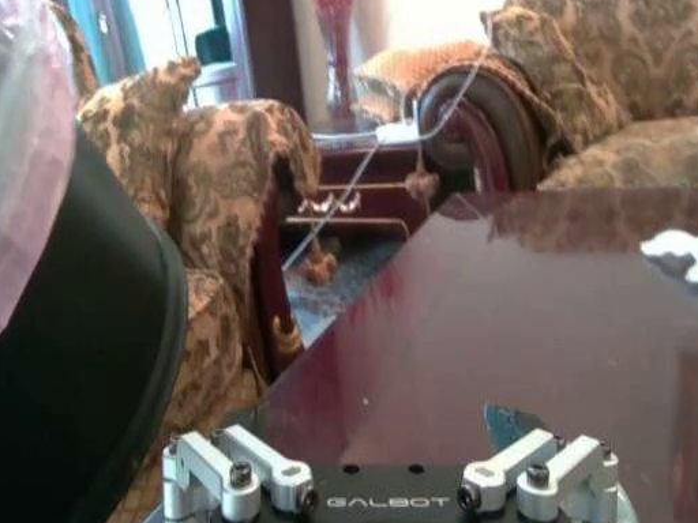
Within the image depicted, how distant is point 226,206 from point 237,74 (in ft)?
4.554

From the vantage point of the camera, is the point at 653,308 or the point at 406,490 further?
the point at 653,308

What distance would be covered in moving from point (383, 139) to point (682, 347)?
1140 millimetres

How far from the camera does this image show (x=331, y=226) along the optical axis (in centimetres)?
153.3

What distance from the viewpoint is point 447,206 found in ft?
2.400

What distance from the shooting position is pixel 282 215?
98.0cm

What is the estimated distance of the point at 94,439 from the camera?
193 mm

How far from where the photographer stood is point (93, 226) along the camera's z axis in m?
0.196

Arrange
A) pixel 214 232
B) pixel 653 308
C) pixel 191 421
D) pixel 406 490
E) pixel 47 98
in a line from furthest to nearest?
pixel 214 232 > pixel 191 421 > pixel 653 308 > pixel 47 98 > pixel 406 490

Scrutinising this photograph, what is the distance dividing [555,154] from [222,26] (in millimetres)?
1653

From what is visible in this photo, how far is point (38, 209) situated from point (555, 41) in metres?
1.283

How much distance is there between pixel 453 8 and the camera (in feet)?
6.352

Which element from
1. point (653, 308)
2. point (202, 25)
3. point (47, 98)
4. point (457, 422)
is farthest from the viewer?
point (202, 25)

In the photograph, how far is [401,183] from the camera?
133.7 cm

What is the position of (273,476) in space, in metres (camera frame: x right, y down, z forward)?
(-0.022, 0.047, 0.128)

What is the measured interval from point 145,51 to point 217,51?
0.512 m

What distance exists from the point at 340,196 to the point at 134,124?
0.704m

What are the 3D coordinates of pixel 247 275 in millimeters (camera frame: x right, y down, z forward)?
(-197, 20, 867)

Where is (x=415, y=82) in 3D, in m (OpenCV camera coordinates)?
(0.228, -0.461, 1.523)

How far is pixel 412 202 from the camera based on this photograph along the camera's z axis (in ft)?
4.375

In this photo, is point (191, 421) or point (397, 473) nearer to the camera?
point (397, 473)

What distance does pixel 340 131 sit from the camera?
1.739 metres

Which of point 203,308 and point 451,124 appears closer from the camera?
point 203,308
